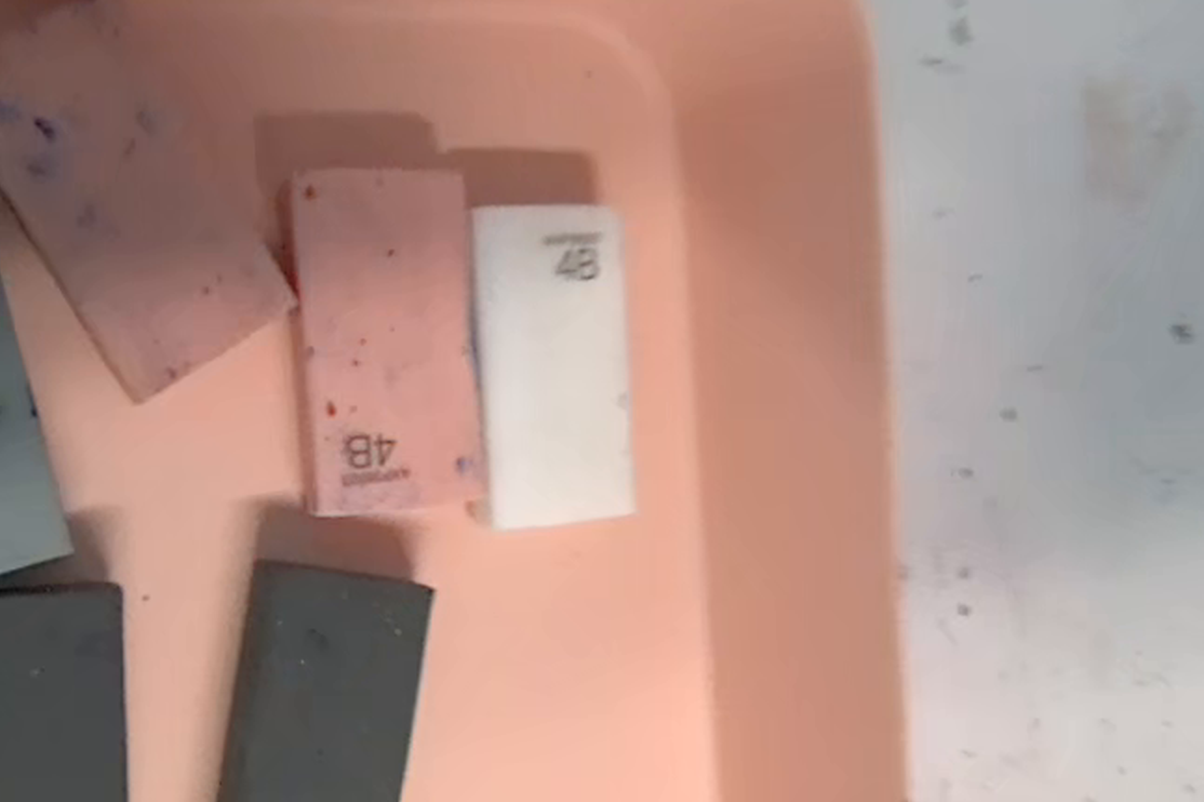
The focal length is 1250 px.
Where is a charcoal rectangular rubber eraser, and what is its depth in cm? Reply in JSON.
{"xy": [332, 642], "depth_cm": 17.3}
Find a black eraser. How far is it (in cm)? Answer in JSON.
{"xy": [21, 657], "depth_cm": 15.5}
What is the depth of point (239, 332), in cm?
16.7
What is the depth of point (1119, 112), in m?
0.241
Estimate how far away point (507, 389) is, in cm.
18.4
